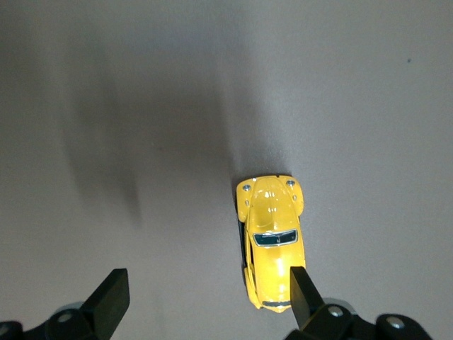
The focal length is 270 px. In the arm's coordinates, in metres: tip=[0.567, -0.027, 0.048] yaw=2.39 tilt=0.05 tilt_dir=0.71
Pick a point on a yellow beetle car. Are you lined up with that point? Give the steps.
Yellow beetle car: at (270, 201)
Going straight down, the gripper lands at: (213, 240)
Error right in the picture ~ 0.038 m
Error up in the picture ~ 0.037 m
Picture right, in the arm's axes = (cos(yaw), sin(yaw)) = (cos(2.39), sin(2.39)) = (-0.731, 0.683)
Picture up, in the arm's axes = (-sin(yaw), cos(yaw)) = (-0.683, -0.731)
Move = error right * picture right + error up * picture up = 0.038 * (-0.731, 0.683) + 0.037 * (-0.683, -0.731) = (-0.053, -0.001) m
New position = tip + move = (0.567, -0.027) + (-0.053, -0.001) = (0.514, -0.028) m
Length of the move = sqrt((-0.053)**2 + (-0.001)**2) = 0.053 m
Lined up (within 0.02 m)? 0.053 >= 0.02, so no
